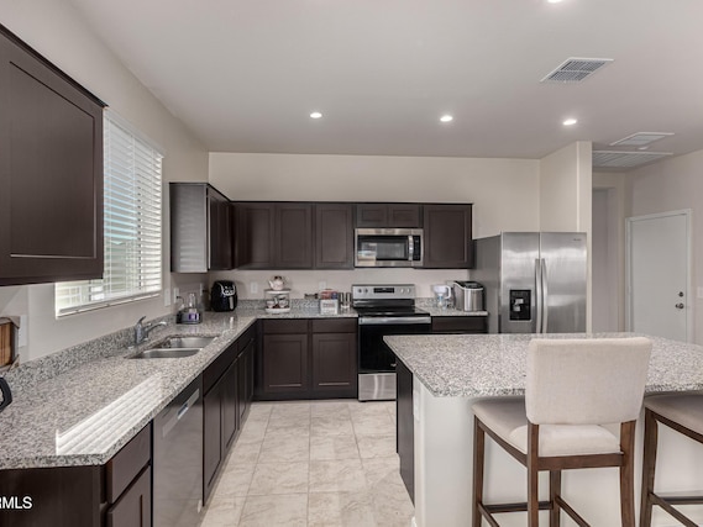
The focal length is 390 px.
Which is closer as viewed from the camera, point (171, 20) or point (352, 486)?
point (171, 20)

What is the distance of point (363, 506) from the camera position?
2.28m

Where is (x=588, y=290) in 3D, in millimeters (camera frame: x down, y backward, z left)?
(279, -4109, -2433)

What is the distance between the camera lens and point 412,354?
6.85ft

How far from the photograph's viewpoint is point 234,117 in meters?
3.39

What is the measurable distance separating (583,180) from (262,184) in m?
3.47

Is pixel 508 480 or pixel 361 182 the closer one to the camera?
pixel 508 480

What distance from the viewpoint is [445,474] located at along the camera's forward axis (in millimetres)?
1851

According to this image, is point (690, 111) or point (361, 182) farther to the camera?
point (361, 182)

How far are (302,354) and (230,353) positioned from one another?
4.17 ft

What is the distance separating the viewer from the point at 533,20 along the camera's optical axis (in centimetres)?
208

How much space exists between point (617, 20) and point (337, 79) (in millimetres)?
1598

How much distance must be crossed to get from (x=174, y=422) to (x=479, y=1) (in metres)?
2.41

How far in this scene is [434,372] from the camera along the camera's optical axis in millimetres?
1745

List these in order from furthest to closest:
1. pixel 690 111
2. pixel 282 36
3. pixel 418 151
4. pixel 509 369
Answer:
pixel 418 151 → pixel 690 111 → pixel 282 36 → pixel 509 369

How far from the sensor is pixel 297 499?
2.33m

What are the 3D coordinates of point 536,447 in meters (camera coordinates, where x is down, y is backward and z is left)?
(0.67, -1.45, -0.67)

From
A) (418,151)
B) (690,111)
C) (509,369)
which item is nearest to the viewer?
(509,369)

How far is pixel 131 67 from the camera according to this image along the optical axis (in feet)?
8.21

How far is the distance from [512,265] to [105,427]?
3610mm

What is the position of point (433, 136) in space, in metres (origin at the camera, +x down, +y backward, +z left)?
(-1.27, -3.95, -0.81)

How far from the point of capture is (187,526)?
71.7 inches

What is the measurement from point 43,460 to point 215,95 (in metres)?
2.62
